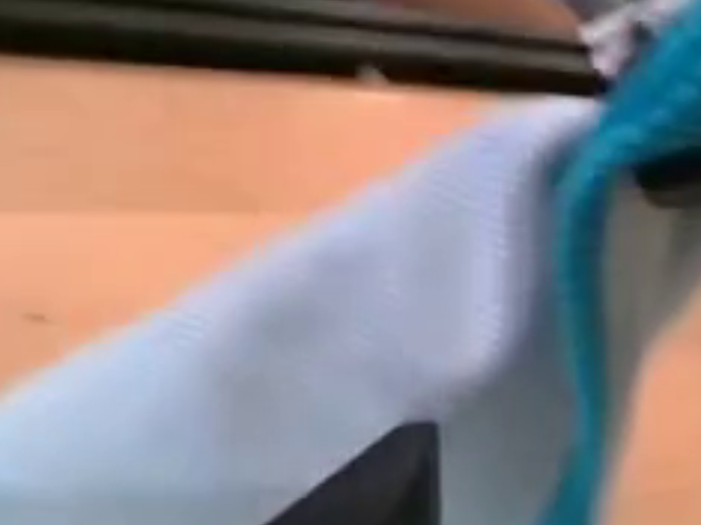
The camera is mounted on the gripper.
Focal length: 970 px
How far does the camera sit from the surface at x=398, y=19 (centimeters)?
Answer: 30.3 cm.
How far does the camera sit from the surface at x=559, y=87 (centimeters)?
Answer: 31.9 cm.
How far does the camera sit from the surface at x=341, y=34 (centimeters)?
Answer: 29.0 cm.
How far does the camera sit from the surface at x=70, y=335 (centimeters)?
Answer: 21.6 cm.
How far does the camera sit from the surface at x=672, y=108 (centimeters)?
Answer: 7.6 cm.
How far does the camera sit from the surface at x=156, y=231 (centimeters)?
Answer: 23.8 cm.
